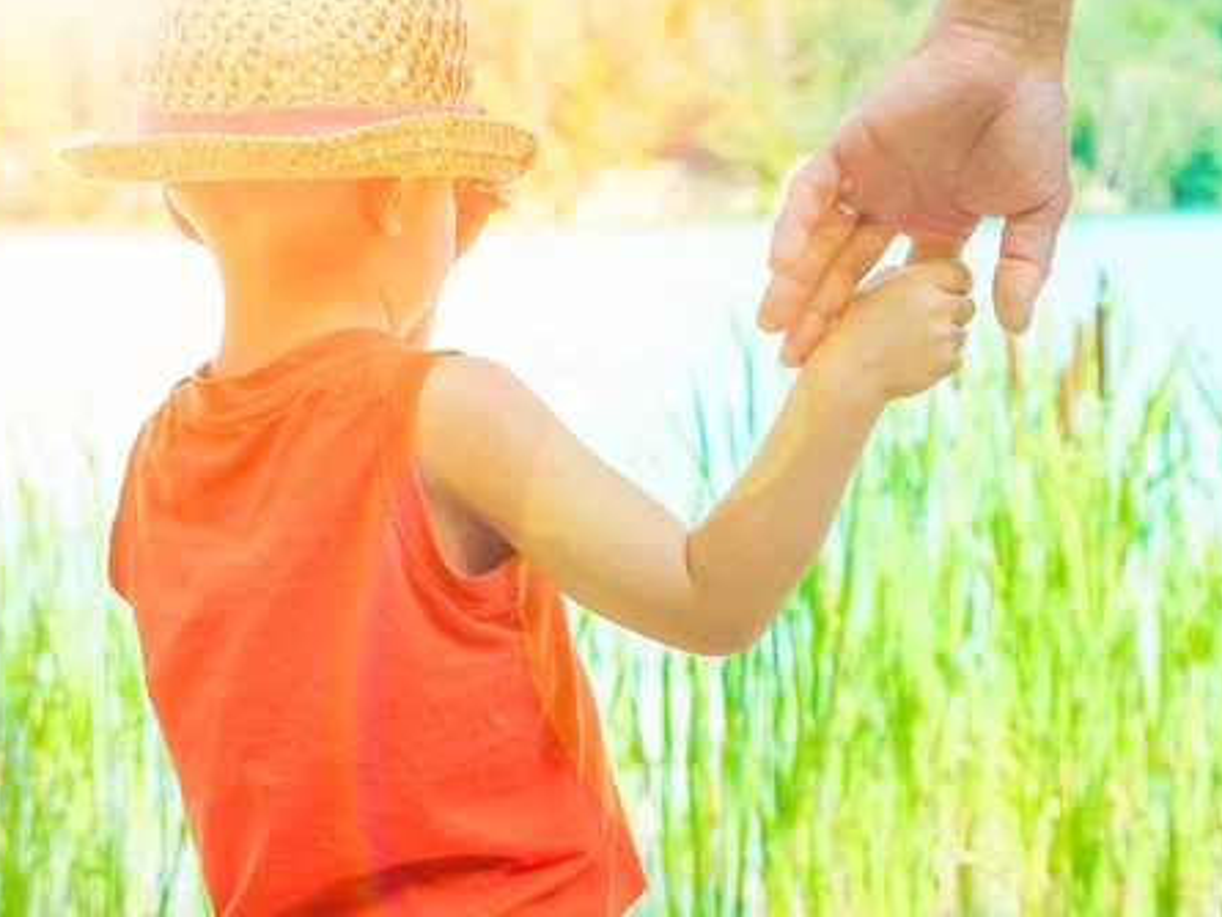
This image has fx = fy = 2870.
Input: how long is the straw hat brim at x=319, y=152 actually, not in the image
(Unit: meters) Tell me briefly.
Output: I make the straw hat brim at x=319, y=152 about 0.25 meters.
